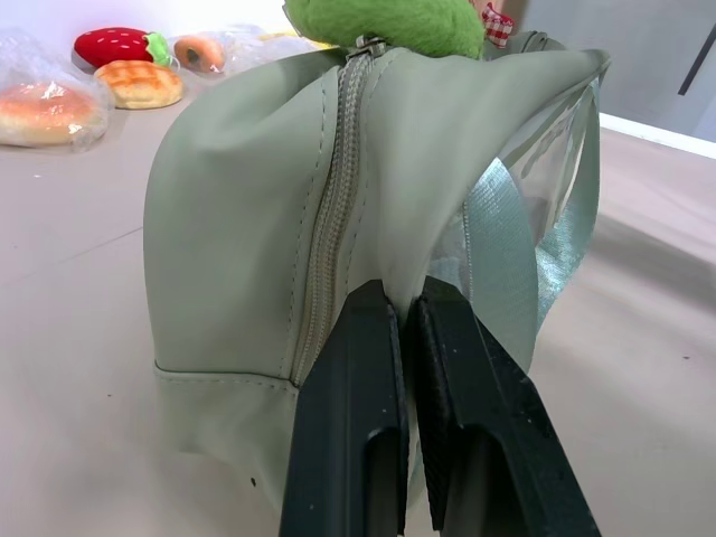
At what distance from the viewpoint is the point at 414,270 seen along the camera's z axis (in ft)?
0.283

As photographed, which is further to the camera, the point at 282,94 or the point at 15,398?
the point at 15,398

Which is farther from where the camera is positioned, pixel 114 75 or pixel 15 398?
pixel 114 75

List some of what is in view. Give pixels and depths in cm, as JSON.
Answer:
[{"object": "zipper", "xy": [333, 213], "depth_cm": 10.7}]

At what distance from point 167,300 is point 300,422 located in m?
0.075

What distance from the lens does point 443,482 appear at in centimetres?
6.6

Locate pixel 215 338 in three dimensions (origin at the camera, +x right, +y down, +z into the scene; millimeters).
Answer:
(-40, 19, 122)

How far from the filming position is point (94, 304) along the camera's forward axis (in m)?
0.237

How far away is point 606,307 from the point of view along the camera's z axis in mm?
299

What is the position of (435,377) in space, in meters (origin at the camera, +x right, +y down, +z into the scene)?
(0.011, 0.016, 0.066)

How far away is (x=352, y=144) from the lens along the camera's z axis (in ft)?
0.335

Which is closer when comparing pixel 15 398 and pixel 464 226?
pixel 464 226

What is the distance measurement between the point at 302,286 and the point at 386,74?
0.184ft

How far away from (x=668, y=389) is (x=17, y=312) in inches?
14.09

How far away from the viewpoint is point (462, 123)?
9.9cm

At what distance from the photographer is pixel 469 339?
7.0cm

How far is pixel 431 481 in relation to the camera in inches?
2.73

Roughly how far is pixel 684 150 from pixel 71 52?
0.824 meters
